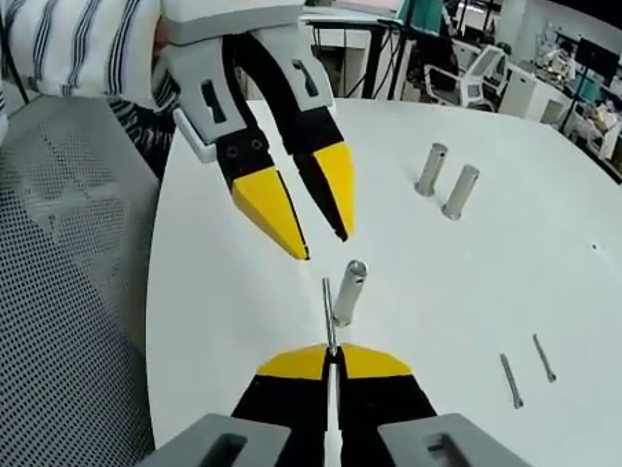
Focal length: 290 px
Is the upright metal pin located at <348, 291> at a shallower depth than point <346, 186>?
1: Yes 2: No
2
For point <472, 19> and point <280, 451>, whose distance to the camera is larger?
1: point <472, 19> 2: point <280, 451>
1
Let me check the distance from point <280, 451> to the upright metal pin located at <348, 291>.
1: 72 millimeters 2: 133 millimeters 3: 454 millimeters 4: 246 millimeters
2
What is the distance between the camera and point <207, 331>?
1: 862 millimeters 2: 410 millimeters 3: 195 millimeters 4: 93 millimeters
3
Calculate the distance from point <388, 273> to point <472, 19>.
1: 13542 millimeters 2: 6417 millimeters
2
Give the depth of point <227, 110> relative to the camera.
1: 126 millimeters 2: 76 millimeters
1
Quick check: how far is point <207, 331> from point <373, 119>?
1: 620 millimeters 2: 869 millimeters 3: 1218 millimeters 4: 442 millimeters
4
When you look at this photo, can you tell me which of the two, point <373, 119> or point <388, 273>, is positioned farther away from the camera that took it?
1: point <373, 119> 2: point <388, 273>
1
